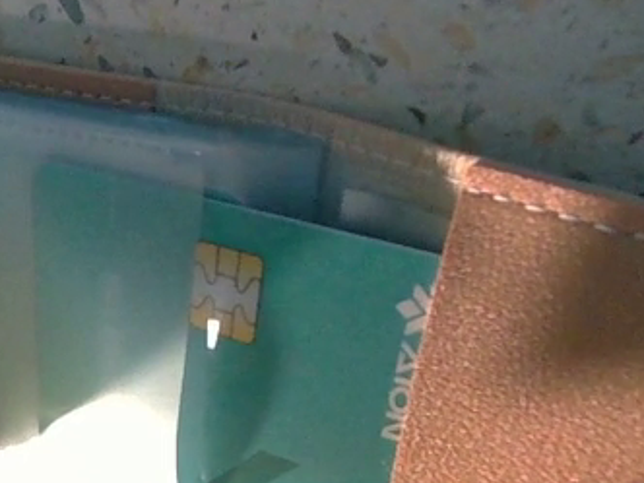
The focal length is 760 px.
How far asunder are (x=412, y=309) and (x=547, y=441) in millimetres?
18

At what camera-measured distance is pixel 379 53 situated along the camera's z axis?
86 mm

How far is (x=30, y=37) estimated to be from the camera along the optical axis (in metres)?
0.10

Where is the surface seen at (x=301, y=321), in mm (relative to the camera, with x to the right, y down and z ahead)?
(-2, 9, 83)

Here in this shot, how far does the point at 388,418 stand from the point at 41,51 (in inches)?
2.69

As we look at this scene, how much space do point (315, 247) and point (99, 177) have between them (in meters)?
0.03

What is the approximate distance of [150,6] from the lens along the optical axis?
0.10 m

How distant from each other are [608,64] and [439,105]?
0.02 meters

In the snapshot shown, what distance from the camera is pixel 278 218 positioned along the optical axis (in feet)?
0.27

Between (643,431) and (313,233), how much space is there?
3.6 cm

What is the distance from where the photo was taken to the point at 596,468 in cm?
7.5

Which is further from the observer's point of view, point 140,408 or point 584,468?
point 140,408

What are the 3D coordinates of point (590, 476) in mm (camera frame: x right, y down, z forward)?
(26, 23, 75)

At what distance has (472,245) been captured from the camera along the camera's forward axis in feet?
0.24

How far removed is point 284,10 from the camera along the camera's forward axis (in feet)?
0.29

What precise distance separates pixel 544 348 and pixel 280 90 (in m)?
0.04

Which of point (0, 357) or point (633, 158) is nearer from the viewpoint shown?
point (633, 158)

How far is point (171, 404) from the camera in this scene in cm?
9.3

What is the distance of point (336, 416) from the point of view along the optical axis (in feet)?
0.28

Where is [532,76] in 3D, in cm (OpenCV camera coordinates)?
(2.0, -1.6, 8.1)
